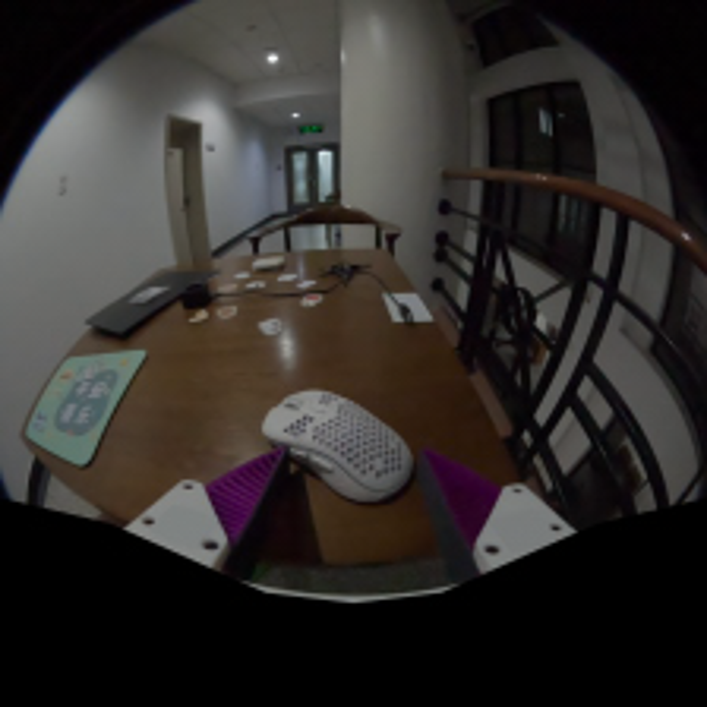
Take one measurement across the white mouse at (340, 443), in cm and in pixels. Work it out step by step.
Actual size ≈ 5.6 cm
Edge pixels: (317, 473), (366, 410)
Size in pixels = √((366 − 317)² + (473 − 410)²) = 80 px
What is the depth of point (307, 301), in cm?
43.9
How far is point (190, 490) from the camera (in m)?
0.08
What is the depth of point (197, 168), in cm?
247.7
